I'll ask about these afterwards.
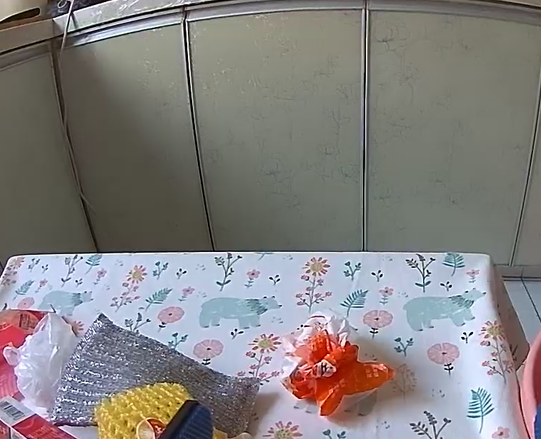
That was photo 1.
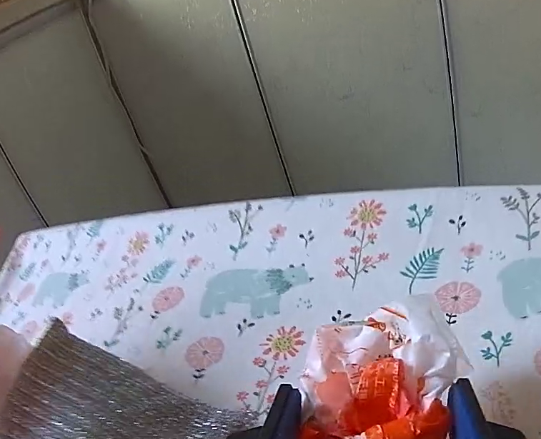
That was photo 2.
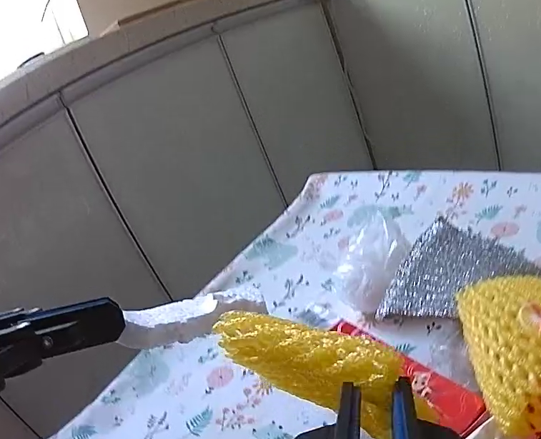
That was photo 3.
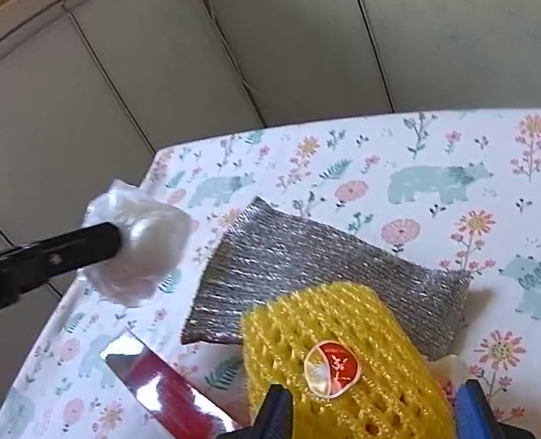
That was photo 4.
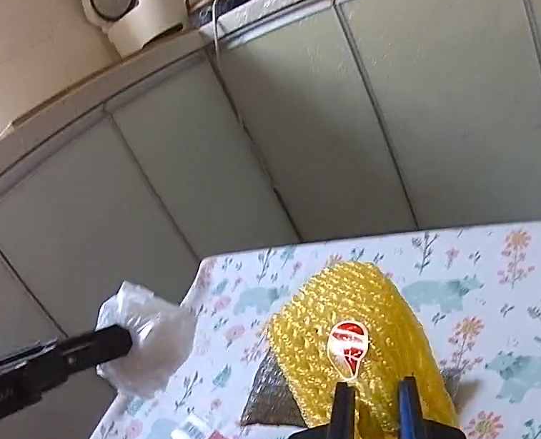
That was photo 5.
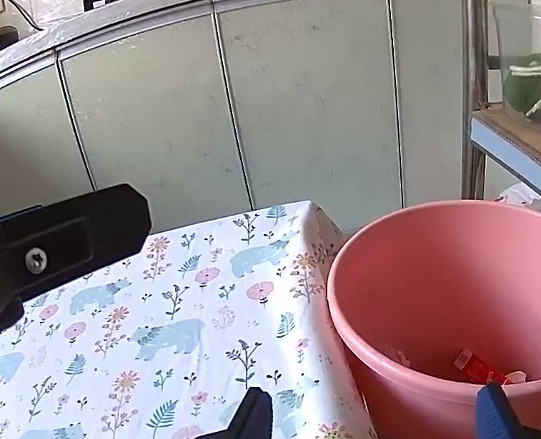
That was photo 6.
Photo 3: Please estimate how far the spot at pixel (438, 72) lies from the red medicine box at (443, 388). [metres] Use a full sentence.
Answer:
As the crow flies, the spot at pixel (438, 72) to the red medicine box at (443, 388) is 0.982 m.
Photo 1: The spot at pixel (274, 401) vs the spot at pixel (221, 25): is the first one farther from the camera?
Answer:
no
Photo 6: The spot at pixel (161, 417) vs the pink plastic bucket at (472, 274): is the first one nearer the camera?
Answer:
yes
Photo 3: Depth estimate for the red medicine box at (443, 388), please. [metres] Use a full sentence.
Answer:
The distance from the camera to the red medicine box at (443, 388) comes out to 0.176 m.
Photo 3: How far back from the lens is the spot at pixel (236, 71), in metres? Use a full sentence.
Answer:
The camera sees the spot at pixel (236, 71) at a depth of 0.917 m.
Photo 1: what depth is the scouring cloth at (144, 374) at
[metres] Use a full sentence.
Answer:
The scouring cloth at (144, 374) lies at roughly 0.252 m from the camera.
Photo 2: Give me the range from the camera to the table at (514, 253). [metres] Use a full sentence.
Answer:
From the lens, the table at (514, 253) is about 0.201 m away.
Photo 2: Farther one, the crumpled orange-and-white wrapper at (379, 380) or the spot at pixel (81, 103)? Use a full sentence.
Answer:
Comparing how far the crumpled orange-and-white wrapper at (379, 380) and the spot at pixel (81, 103) are from the camera, the farther is the spot at pixel (81, 103).
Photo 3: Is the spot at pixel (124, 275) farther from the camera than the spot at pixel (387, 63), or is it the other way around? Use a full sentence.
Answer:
Comparing how far the spot at pixel (124, 275) and the spot at pixel (387, 63) are from the camera, the farther is the spot at pixel (387, 63).
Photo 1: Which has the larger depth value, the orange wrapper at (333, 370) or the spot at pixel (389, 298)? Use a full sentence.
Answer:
Of the orange wrapper at (333, 370) and the spot at pixel (389, 298), the more distant from the viewpoint is the spot at pixel (389, 298).
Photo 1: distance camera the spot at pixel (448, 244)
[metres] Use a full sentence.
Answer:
The z-distance from the camera to the spot at pixel (448, 244) is 1.056 m.
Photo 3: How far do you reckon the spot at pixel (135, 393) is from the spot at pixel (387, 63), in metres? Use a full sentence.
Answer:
The actual distance between the spot at pixel (135, 393) and the spot at pixel (387, 63) is close to 1.003 m.
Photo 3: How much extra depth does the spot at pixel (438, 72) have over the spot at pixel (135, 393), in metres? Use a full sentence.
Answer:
Along the optical axis, the spot at pixel (438, 72) lies beyond the spot at pixel (135, 393) by 0.661 m.
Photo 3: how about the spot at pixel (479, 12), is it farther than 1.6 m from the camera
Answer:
no
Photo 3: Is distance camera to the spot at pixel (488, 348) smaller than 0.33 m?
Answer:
yes
